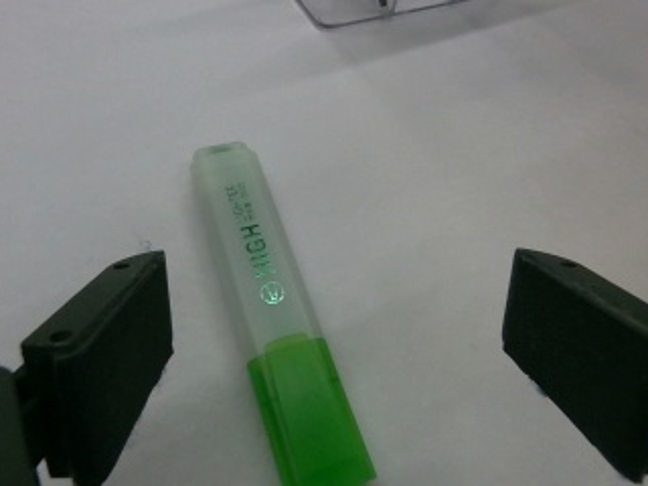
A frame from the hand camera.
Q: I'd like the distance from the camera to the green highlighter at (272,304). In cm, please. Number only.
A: 13
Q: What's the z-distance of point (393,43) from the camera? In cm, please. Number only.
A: 23
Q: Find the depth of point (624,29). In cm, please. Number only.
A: 26
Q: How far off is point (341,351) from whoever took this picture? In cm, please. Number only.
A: 14
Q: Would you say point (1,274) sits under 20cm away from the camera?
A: Yes
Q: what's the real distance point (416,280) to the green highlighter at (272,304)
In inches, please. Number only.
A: 2
